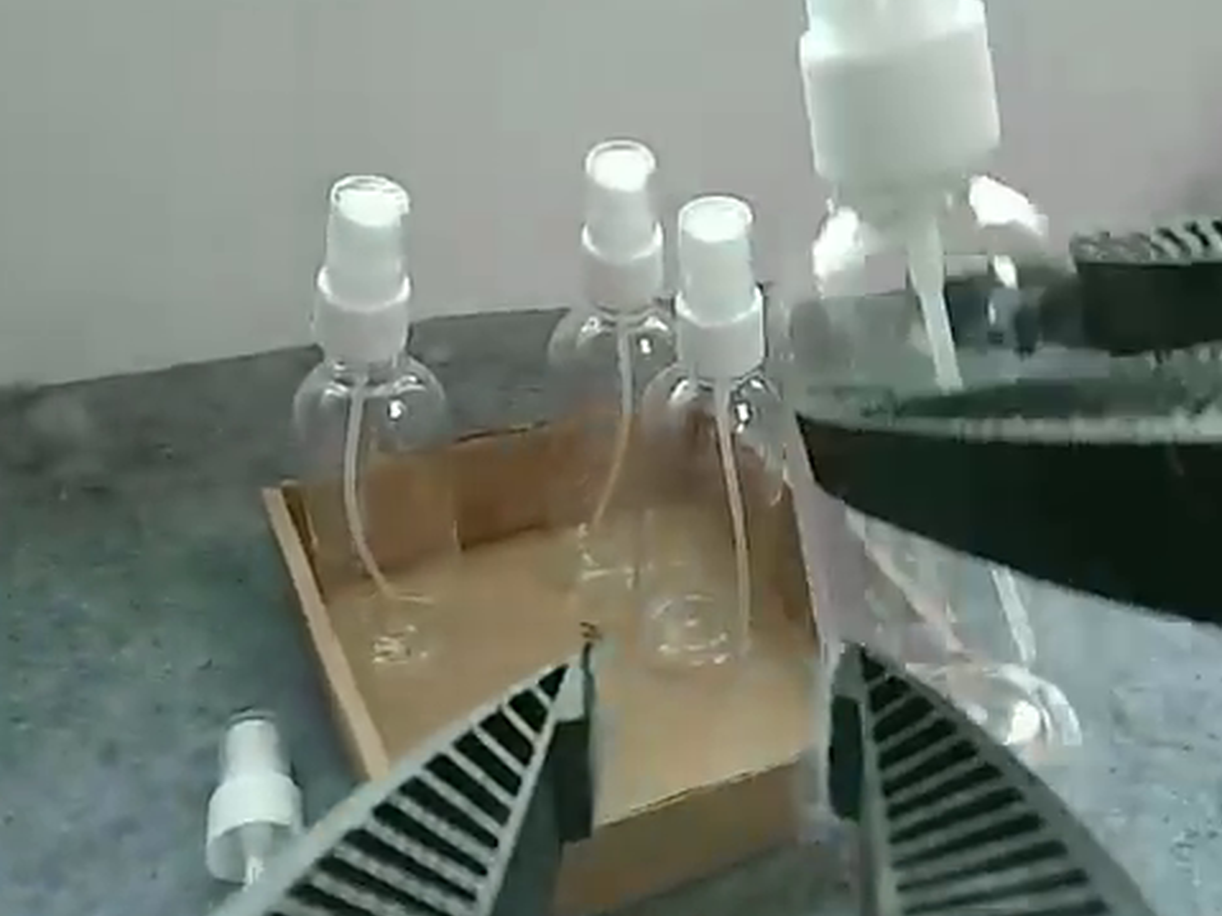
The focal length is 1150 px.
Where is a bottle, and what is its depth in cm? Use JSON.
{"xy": [368, 412], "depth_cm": 29.2}
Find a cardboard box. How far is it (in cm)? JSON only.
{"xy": [702, 748], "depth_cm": 32.2}
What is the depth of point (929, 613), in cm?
16.4
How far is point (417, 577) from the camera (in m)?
0.368
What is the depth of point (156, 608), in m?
0.356
